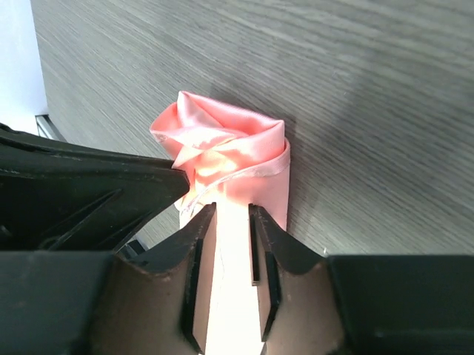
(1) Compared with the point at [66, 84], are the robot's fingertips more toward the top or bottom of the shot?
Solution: bottom
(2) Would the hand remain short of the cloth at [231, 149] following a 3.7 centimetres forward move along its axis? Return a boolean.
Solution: false
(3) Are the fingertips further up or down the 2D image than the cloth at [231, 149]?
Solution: down
